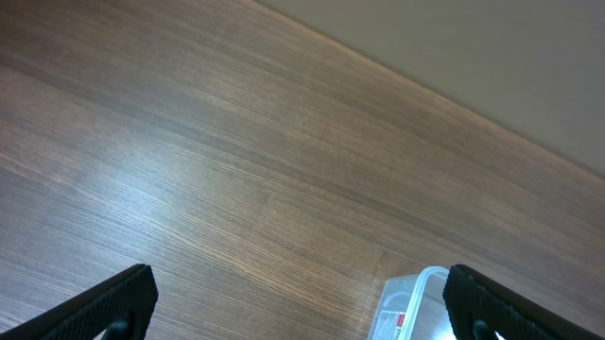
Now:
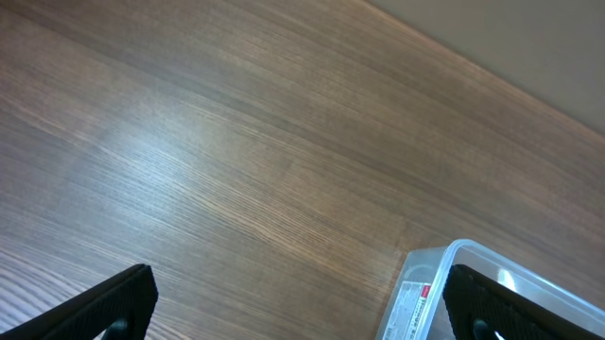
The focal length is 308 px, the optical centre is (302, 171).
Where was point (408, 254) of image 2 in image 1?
[386, 282]
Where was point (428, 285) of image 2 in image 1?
[403, 314]
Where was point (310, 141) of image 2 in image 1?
[286, 174]
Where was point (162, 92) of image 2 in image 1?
[140, 132]
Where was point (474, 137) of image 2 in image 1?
[443, 164]
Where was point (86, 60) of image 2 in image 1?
[65, 104]
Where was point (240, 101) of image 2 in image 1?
[217, 138]
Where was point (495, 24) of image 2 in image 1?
[455, 59]
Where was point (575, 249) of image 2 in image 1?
[547, 269]
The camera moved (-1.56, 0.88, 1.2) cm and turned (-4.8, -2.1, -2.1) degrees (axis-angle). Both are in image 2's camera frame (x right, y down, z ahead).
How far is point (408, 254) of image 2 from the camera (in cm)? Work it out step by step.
Same point in image 1: (386, 282)
Lens distortion: small
Corrected for the turn = (386, 282) rotated by (4.8, 2.1, 2.1) degrees = (392, 258)
Shift in x = 392 − 408 = -16 px
Pixels from centre = 392 − 302 = 90 px
Depth = (focal length × move right − pixels from centre × move ahead) / shift = (308 × (-1.56) − 90 × 1.2) / (-16) = (-480.48 − 108) / (-16) = -588.48 / (-16) = 36.8 cm
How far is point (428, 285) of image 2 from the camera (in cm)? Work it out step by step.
Same point in image 1: (403, 314)
Lens distortion: small
Corrected for the turn = (403, 314) rotated by (4.8, 2.1, 2.1) degrees = (407, 289)
Shift in x = 407 − 428 = -21 px
Pixels from centre = 407 − 302 = 105 px
Depth = (focal length × move right − pixels from centre × move ahead) / shift = (308 × (-1.56) − 105 × 1.2) / (-21) = (-480.48 − 126) / (-21) = -606.48 / (-21) = 28.9 cm
